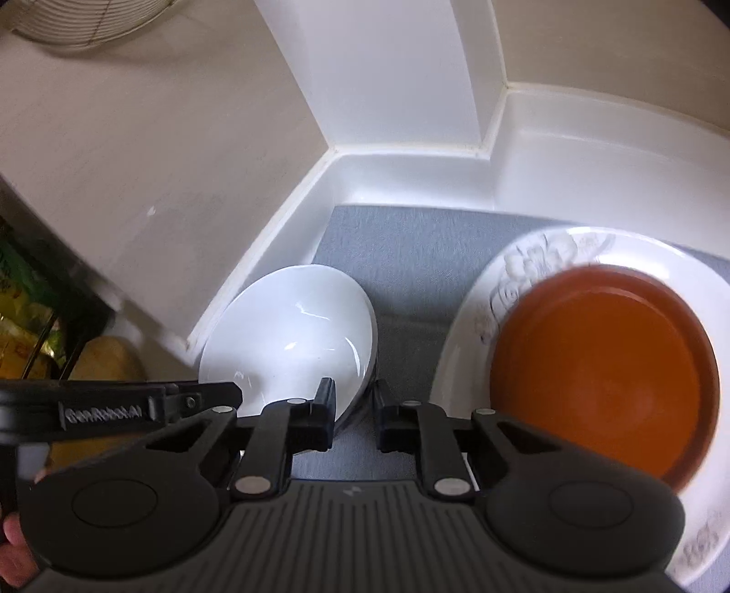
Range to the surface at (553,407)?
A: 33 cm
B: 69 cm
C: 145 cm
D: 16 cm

D

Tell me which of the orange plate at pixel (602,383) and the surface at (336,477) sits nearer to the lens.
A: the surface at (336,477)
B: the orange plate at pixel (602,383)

B

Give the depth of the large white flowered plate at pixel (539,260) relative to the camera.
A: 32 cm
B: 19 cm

B

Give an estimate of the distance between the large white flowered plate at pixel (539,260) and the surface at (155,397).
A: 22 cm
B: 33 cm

A

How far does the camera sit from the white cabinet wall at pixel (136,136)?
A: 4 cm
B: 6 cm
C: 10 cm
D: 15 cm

D

